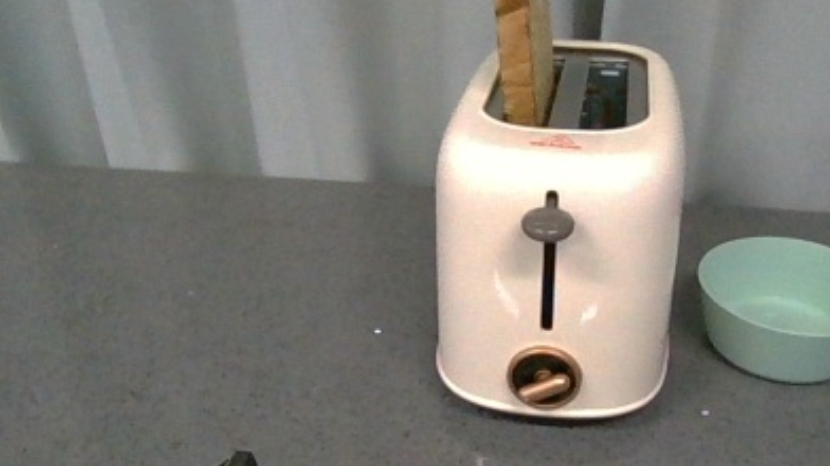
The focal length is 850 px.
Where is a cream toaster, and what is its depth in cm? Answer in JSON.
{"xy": [557, 212], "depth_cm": 38.4}
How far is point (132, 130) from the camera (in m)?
0.756
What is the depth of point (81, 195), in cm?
74.8
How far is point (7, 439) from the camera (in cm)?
46.5
